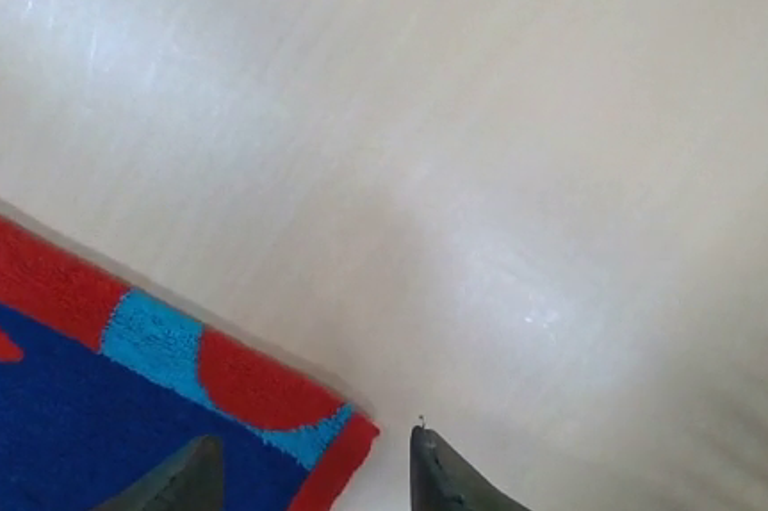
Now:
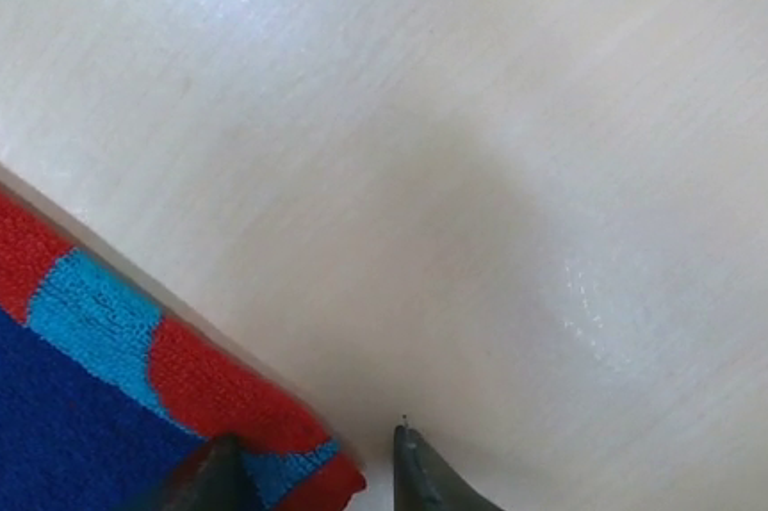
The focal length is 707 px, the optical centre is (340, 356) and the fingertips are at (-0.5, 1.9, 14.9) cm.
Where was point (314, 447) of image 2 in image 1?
[336, 411]
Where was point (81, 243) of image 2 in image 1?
[138, 286]
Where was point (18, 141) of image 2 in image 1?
[88, 222]
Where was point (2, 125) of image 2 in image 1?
[76, 212]
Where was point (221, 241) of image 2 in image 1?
[244, 274]
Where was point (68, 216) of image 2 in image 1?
[128, 269]
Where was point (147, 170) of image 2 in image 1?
[183, 228]
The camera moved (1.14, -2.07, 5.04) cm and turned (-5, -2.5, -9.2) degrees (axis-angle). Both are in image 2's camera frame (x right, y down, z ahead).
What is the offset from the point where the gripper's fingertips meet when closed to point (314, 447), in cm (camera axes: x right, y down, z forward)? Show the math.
In image 1: (336, 411)
Lens distortion: small
With the camera's turn undone = (336, 411) rotated by (5, 2.5, 9.2) degrees = (363, 351)
Disparity in y = 351 - 447 = -96 px
Pixels from centre = 351 - 356 = -5 px
Depth = (focal length × move down - pixels from centre × move ahead) / disparity = (707 × (-2.07) - (-5) × 5.04) / (-96) = (-1463.49 - (-25.2)) / (-96) = -1438.29 / (-96) = 15.0 cm
Right of the camera = (x - centre x) × depth / focal length = (314 - 340) × 15.0 / 707 = -0.6 cm
Down from the camera = (y - centre y) × depth / focal length = (447 - 356) × 15.0 / 707 = 1.9 cm
Offset = (right, down, depth) - fingertips = (-0.6, 1.9, 15.0) - (-0.5, 1.9, 14.9) = (-0.1, 0.0, 0.1) cm
Between the fingers? yes
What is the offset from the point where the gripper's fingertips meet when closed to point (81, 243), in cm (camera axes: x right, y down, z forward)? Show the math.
In image 1: (138, 286)
Lens distortion: small
With the camera's turn undone = (138, 286) rotated by (5, 2.5, 9.2) degrees = (187, 195)
Disparity in x = 187 - 81 = 106 px
Pixels from centre = 187 - 340 = -153 px
Depth = (focal length × move right - pixels from centre × move ahead) / disparity = (707 × 1.14 - (-153) × 5.04) / 106 = (805.98 - (-771.12)) / 106 = 1577.1 / 106 = 14.9 cm
Right of the camera = (x - centre x) × depth / focal length = (81 - 340) × 14.9 / 707 = -5.5 cm
Down from the camera = (y - centre y) × depth / focal length = (243 - 356) × 14.9 / 707 = -2.4 cm
Offset = (right, down, depth) - fingertips = (-5.5, -2.4, 14.9) - (-0.5, 1.9, 14.9) = (-5.0, -4.3, 0.0) cm
Between the fingers? no
